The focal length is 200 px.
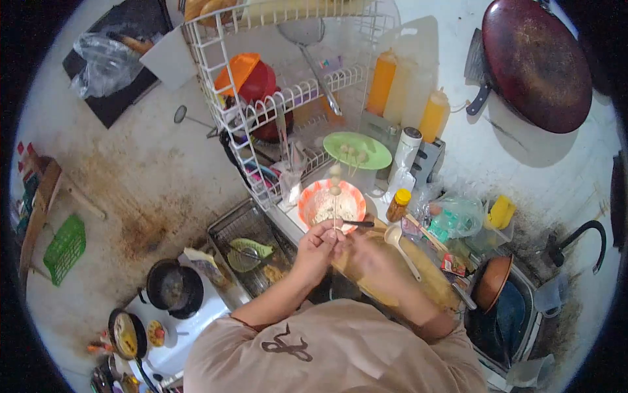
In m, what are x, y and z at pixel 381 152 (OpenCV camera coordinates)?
(0.198, -0.131, 0.563)

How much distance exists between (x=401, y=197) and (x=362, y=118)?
1.113 ft

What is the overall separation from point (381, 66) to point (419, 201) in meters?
0.44

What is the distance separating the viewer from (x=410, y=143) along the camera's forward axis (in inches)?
19.88

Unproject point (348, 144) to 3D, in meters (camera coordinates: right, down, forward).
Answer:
(0.099, -0.151, 0.571)

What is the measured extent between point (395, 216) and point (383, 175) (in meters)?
0.21

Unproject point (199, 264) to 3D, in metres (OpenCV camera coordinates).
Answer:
(-0.396, 0.230, 0.585)

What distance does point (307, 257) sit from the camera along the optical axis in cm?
31.8

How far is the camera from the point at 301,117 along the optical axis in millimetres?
750

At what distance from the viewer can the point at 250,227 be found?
0.86m

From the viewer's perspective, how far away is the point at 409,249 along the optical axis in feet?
1.70

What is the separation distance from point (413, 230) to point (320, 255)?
377 mm

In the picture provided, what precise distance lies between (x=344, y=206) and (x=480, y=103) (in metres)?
0.52

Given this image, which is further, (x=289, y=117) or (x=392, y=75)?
(x=289, y=117)

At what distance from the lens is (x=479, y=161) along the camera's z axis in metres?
0.47

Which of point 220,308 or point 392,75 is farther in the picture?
point 220,308

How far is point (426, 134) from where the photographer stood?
540 mm

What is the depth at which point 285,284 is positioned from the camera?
12.10 inches

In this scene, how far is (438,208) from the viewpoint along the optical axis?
554mm

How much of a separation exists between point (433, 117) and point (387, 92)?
0.16 m
